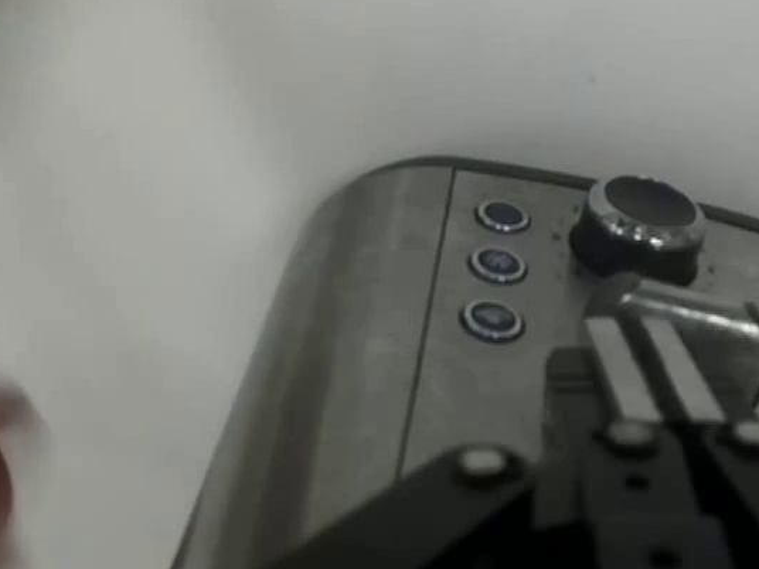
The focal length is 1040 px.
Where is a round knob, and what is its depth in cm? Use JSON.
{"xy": [637, 234], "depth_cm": 20.2}
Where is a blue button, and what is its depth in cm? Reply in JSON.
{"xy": [499, 265], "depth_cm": 20.4}
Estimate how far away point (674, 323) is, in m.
0.181
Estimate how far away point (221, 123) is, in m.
0.256
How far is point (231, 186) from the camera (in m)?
0.263
